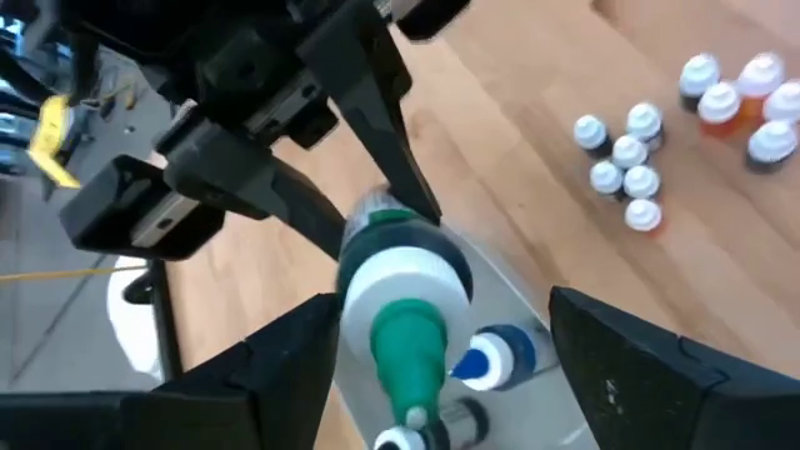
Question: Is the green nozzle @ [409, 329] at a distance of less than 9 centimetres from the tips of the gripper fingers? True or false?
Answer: true

